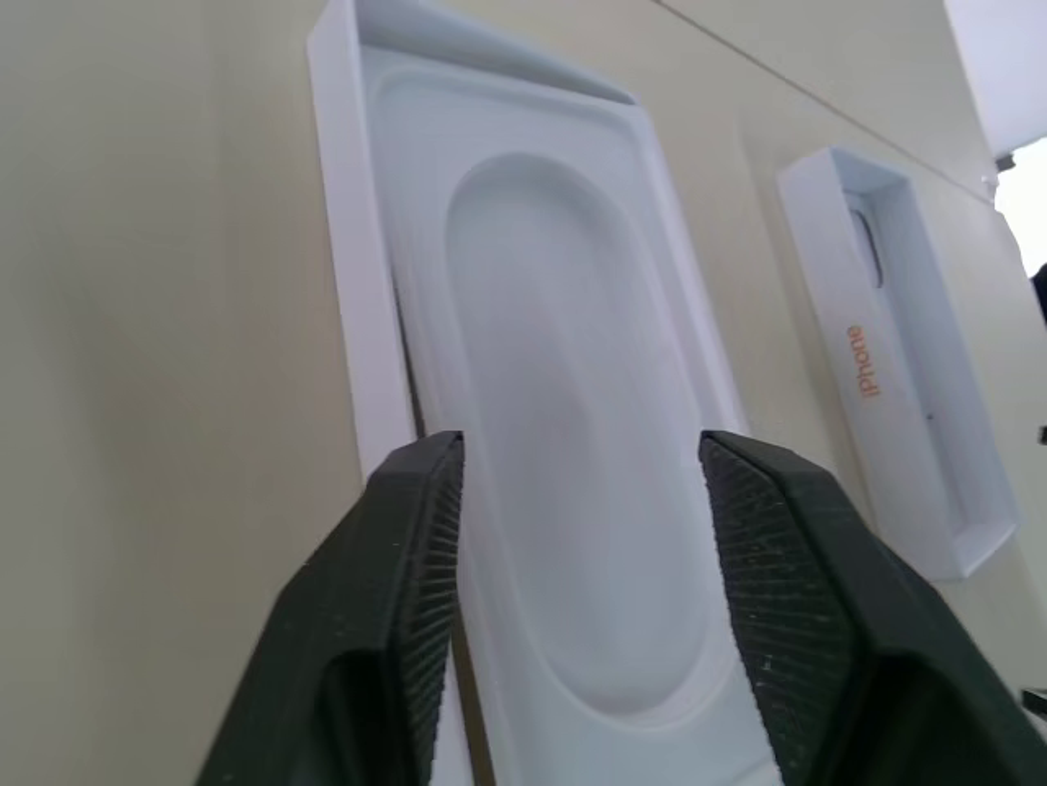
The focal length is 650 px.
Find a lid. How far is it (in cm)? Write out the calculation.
Pixel: (898, 395)
Endpoints: (833, 147), (966, 577)
Apparent size = √((966 - 833)² + (577 - 147)²) = 450 px
Real size ≈ 18.7 cm
Distance = focal length × real size / apparent size = 650 × 18.7 / 450 = 27.0 cm
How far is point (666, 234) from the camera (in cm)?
19.5
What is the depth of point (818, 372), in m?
0.269
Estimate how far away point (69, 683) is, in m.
0.092
